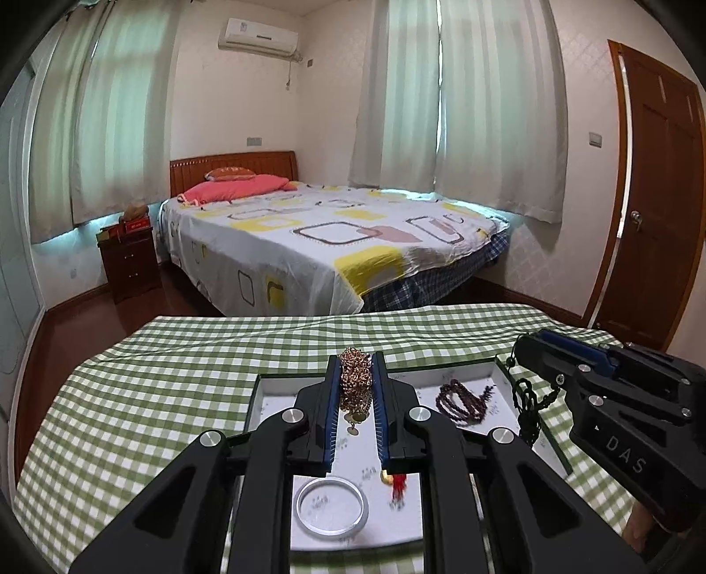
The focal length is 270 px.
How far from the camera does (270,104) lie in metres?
2.185

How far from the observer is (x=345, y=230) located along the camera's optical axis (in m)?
0.827

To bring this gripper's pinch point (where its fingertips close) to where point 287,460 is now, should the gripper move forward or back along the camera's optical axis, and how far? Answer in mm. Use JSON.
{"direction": "back", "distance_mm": 70}

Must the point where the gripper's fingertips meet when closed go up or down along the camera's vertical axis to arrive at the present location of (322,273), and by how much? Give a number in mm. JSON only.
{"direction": "up", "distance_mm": 81}

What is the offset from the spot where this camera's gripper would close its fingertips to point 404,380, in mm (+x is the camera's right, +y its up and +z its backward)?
(63, -77, -208)

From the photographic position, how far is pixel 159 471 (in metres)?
0.188

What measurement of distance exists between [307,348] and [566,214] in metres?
1.698

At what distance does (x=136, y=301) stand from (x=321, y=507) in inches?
79.22

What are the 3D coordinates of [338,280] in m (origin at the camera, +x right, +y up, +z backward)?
(-0.038, 0.031, -0.555)

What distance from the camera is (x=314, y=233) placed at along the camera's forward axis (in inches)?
30.71

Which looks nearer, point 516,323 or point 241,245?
point 516,323

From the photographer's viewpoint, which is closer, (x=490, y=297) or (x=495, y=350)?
(x=495, y=350)

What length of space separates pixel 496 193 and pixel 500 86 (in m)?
0.729

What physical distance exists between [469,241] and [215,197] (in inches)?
66.58

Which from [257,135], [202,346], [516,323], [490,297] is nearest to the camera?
[202,346]

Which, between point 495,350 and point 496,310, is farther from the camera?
point 496,310

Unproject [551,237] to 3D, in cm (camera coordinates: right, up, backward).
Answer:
(123.0, 36.3, -135.9)

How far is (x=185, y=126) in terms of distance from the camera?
5.450 feet

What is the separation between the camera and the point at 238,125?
204.8cm

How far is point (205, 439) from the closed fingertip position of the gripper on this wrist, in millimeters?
83

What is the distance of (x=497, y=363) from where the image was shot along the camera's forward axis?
0.343 metres

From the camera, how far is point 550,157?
110.9 centimetres

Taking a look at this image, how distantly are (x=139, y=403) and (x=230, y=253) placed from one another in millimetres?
670

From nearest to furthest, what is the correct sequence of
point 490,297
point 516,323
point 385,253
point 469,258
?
point 516,323
point 385,253
point 469,258
point 490,297

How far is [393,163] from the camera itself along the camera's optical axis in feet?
6.003

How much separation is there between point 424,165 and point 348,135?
871mm

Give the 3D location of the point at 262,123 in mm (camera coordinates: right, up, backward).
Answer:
(-954, 1745, -2226)
